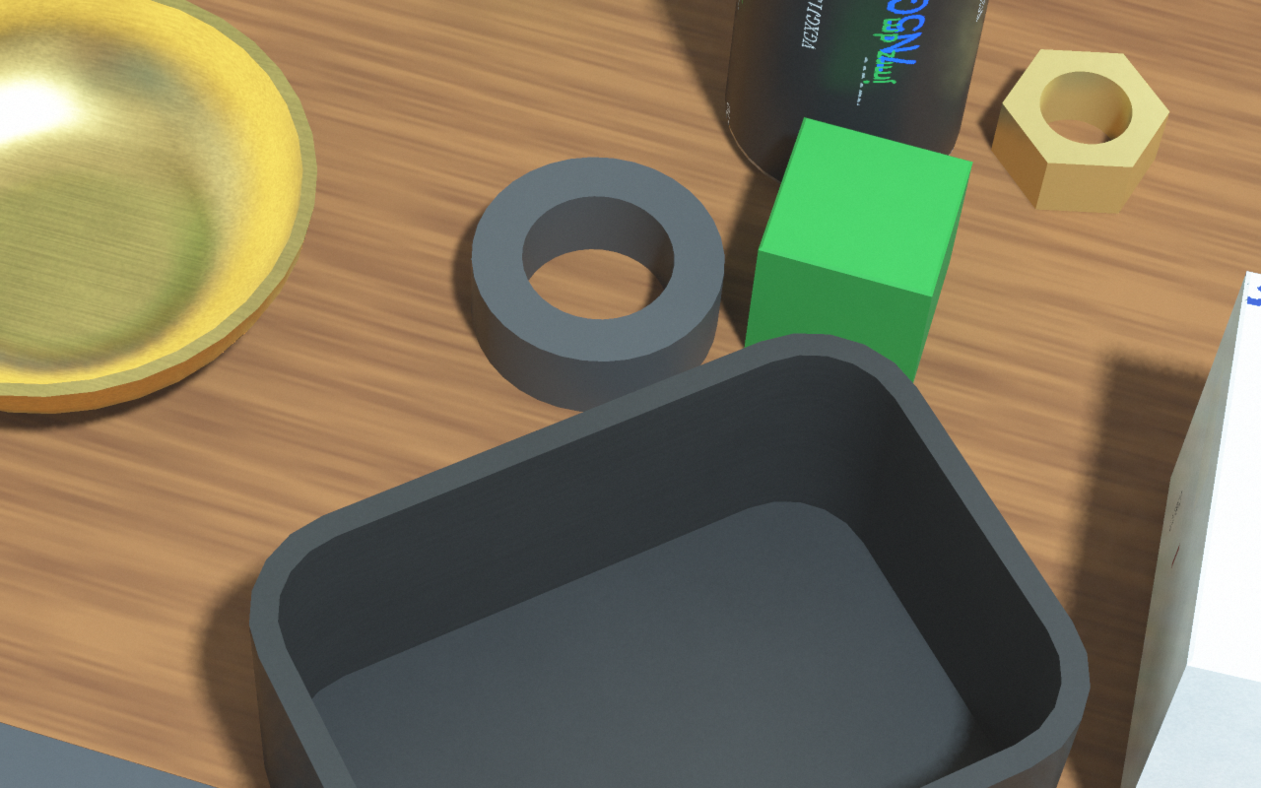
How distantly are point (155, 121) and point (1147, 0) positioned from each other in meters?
0.231

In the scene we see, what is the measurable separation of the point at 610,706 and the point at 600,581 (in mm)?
28

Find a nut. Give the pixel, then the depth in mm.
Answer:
[1090,100], 689 mm

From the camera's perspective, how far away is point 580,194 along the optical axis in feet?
2.143

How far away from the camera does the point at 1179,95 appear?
70.1 centimetres

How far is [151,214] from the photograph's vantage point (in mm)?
663

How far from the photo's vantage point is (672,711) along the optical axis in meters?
0.604

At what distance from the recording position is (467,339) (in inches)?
25.75

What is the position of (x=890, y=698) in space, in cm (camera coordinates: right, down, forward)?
(5.1, 6.0, 60.8)

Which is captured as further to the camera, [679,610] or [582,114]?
[582,114]

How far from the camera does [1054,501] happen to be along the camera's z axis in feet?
2.095

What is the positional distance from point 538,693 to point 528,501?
4.3 centimetres

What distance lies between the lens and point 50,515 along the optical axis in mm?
625

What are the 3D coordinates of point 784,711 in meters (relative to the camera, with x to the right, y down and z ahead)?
(0.030, 0.062, 0.605)

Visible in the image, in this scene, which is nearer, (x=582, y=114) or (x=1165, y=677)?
(x=1165, y=677)

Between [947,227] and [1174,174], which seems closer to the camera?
[947,227]

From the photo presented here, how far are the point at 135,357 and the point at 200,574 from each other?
5.2 centimetres

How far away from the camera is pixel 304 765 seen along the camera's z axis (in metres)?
0.542
